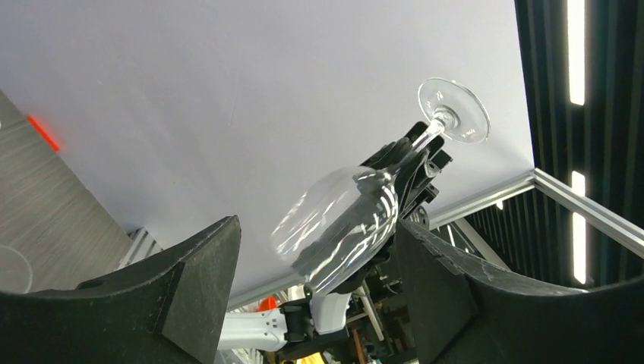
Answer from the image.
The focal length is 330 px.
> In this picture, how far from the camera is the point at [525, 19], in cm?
Maybe 228.0 cm.
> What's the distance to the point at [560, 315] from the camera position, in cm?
The point at [560, 315] sits about 4.7 cm away.
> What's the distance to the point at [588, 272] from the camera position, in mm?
I'd estimate 2728 mm.
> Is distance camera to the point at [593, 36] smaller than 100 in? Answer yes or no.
yes
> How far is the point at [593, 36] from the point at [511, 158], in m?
About 1.658 m apart.
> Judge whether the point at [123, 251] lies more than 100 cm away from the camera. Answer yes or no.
no
